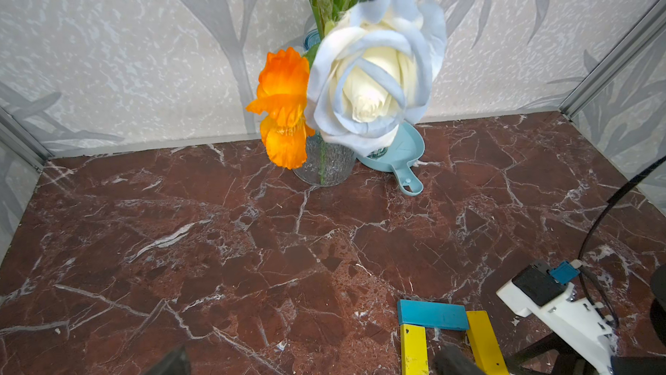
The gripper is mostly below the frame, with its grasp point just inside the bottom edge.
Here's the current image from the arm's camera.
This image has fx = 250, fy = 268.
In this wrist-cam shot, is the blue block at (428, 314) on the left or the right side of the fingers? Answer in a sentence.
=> To grasp the blue block at (428, 314), the jaws have to slide right.
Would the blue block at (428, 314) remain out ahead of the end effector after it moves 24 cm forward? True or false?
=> False.
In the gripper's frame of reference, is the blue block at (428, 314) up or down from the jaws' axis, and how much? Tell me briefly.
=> Shift 17.0 cm down.
